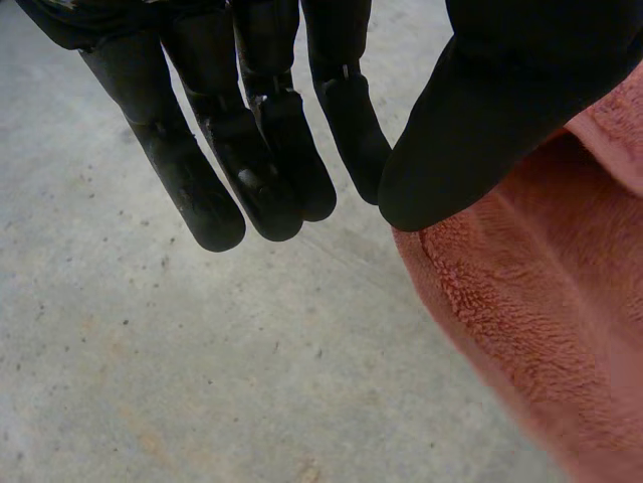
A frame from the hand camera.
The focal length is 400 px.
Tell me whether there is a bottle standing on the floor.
No, there is no bottle in view.
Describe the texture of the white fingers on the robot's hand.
The robot's fingers are black rather than white, and they look smooth.
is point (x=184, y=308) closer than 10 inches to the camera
no
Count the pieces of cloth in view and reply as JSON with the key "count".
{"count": 1}
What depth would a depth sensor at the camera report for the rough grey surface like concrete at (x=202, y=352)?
about 21.1 inches
